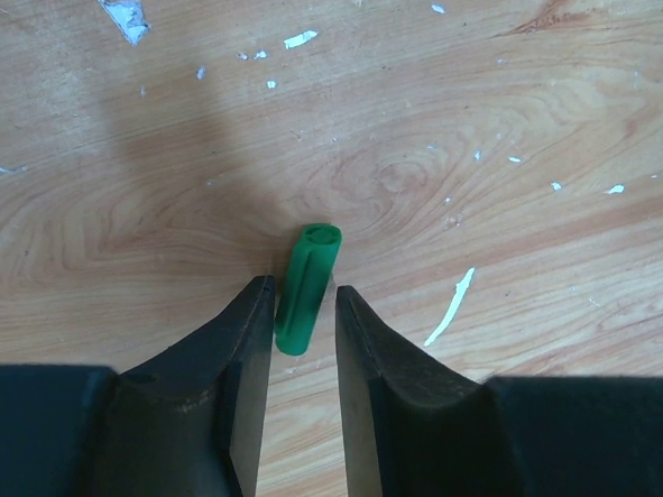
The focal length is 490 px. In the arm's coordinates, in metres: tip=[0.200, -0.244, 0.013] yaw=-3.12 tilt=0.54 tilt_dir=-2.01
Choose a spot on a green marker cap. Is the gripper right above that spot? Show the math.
Green marker cap: pixel (307, 286)
Going straight down, the gripper lands at: (302, 293)
Error right in the picture ~ 0.000 m
Error up in the picture ~ 0.005 m
Picture right, in the arm's axes = (cos(yaw), sin(yaw)) = (cos(-3.12), sin(-3.12)) = (-1.000, -0.022)
Picture up, in the arm's axes = (-sin(yaw), cos(yaw)) = (0.022, -1.000)
Move = error right * picture right + error up * picture up = 0.000 * (-1.000, -0.022) + 0.005 * (0.022, -1.000) = (0.000, -0.005) m
Goal = tip + move = (0.200, -0.244) + (0.000, -0.005) = (0.200, -0.249) m
Distance to move = sqrt(0.000**2 + (-0.005)**2) = 0.005 m
Lined up (within 0.02 m)? 0.005 < 0.02, so yes
